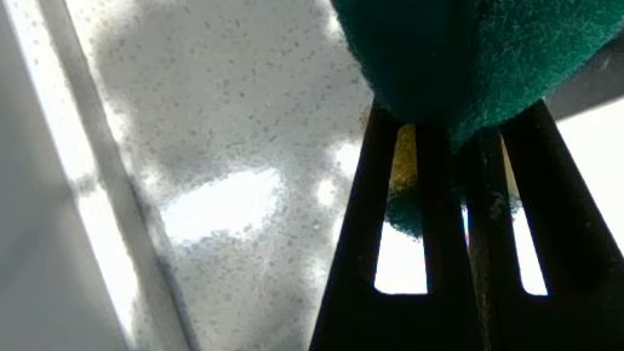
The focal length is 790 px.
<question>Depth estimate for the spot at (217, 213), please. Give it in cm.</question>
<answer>Roughly 44.6 cm</answer>
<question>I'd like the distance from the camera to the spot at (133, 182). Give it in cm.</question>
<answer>Roughly 44.5 cm</answer>
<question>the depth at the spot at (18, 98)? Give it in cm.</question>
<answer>Roughly 37.8 cm</answer>
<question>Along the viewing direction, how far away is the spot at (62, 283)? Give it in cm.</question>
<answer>Roughly 37.2 cm</answer>
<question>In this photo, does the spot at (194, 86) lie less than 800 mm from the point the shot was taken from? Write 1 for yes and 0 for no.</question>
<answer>1</answer>
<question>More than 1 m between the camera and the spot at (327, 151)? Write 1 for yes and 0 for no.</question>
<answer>0</answer>
